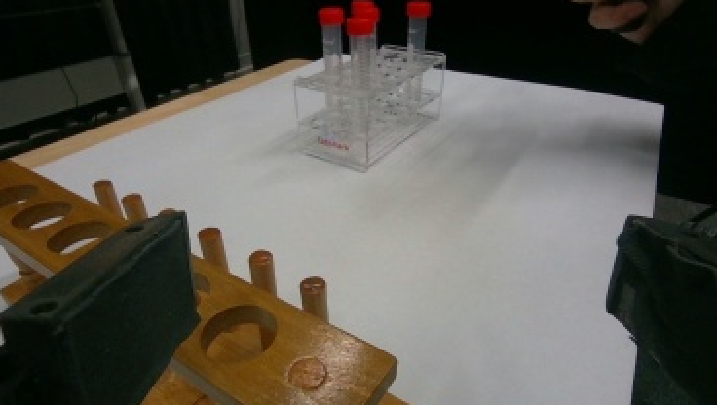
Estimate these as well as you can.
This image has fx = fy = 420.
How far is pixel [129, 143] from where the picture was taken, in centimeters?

44.9 cm

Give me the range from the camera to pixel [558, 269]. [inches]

10.7 in

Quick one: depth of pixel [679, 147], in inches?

45.8 in

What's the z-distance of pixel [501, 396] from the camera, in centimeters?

19.8 cm

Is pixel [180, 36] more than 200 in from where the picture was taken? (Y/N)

N

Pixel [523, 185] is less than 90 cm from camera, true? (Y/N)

Y

